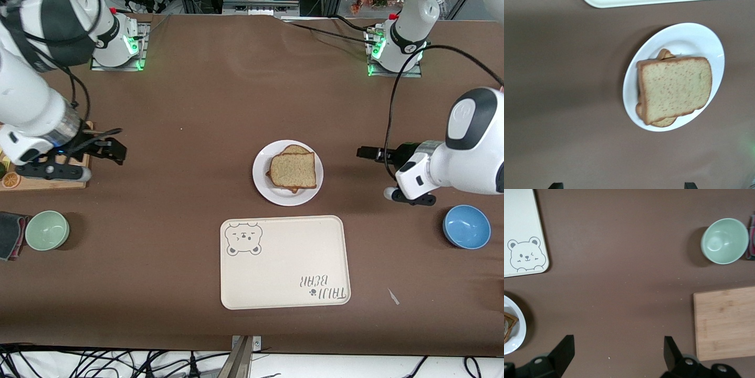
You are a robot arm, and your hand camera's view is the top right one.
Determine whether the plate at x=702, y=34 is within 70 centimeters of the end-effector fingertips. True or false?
True.
